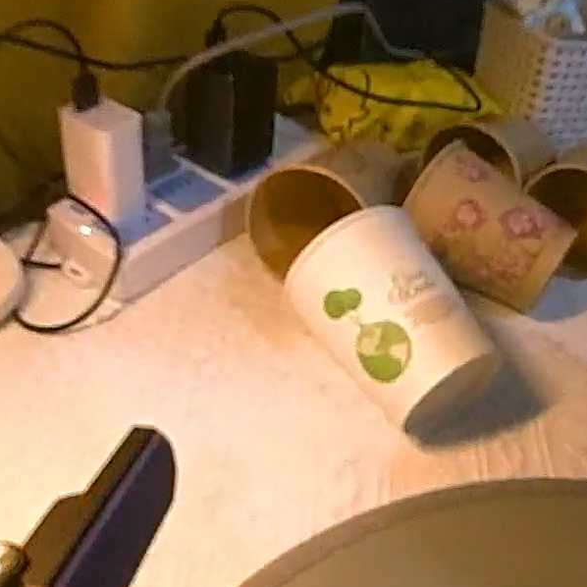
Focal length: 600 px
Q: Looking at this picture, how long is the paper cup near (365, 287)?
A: 3.7 in.
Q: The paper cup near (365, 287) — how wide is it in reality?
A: 2.3 in.
